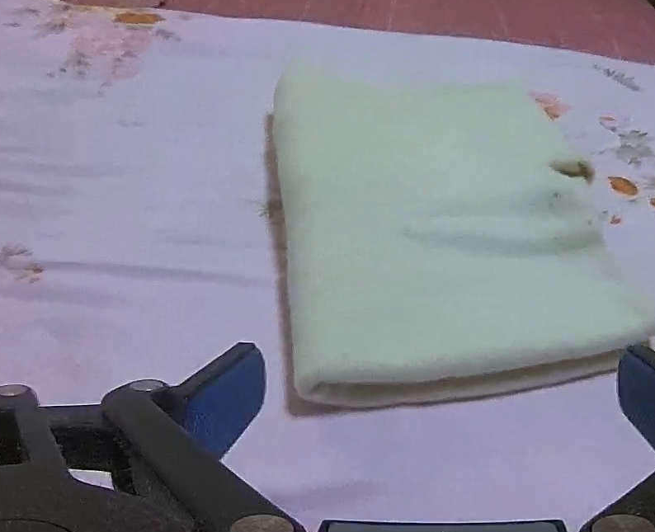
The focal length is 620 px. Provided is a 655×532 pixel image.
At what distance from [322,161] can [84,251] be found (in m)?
0.18

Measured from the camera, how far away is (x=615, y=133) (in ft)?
1.68

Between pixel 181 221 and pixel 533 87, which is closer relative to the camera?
pixel 181 221

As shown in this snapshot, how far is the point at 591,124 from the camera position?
1.712 feet

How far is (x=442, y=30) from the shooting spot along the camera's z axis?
1.51 meters

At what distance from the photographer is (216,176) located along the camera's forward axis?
0.49 meters

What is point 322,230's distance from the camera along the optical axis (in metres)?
0.35

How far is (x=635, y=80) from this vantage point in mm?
592

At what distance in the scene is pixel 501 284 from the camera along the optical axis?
1.047 ft

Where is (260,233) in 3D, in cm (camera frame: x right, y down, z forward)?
(-4.8, -2.2, 44.1)

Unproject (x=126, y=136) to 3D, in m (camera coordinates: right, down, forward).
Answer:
(-0.182, -0.109, 0.524)

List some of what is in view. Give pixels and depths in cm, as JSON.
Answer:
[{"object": "pale cream garment", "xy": [434, 228], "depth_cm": 34.3}, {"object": "lilac floral bedsheet", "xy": [30, 212], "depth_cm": 44.9}]

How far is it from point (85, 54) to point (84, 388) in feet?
1.34

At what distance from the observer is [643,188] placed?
44.6 cm

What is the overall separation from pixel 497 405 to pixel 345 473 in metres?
0.09

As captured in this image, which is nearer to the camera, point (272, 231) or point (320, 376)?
point (320, 376)

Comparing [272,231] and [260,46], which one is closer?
[272,231]

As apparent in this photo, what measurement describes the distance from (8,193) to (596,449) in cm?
46.2
